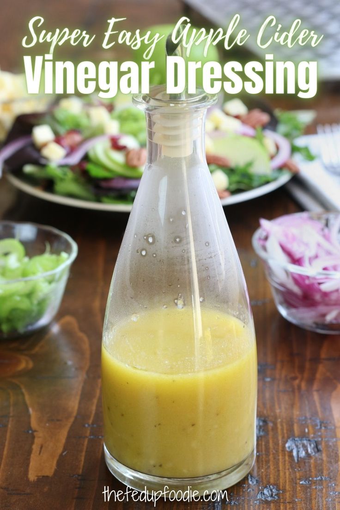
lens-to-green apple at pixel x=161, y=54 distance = 102.9 cm
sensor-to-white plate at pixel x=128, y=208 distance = 80.0 cm
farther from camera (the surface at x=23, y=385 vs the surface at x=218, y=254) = the surface at x=23, y=385
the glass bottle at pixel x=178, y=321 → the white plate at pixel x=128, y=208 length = 25.9 cm
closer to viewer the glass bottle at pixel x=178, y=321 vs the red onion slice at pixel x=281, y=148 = the glass bottle
